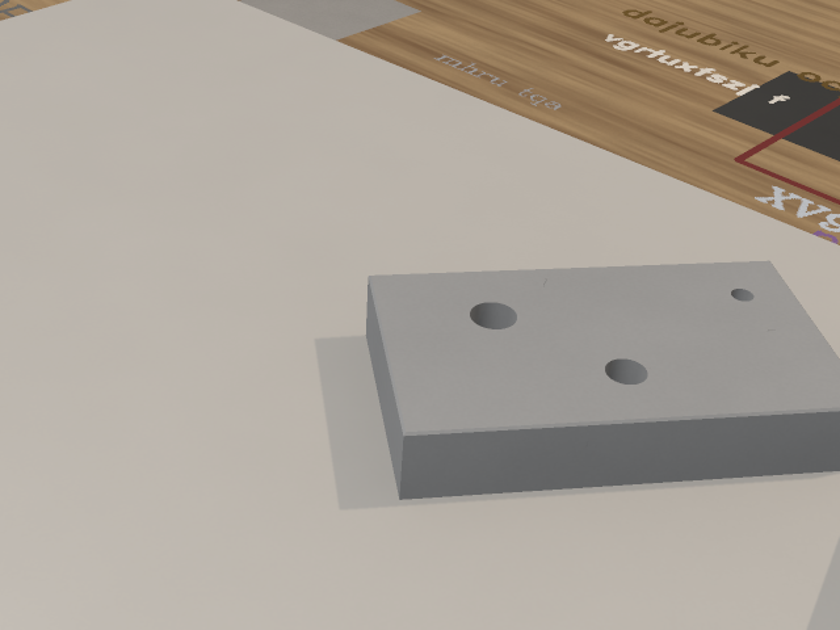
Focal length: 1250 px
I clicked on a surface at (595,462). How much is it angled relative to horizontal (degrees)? 90
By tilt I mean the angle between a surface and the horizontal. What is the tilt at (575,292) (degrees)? 0
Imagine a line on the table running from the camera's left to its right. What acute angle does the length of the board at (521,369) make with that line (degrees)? 9
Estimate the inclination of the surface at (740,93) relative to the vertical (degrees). 90
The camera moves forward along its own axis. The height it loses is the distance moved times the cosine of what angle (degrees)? 55
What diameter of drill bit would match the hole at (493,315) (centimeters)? 1
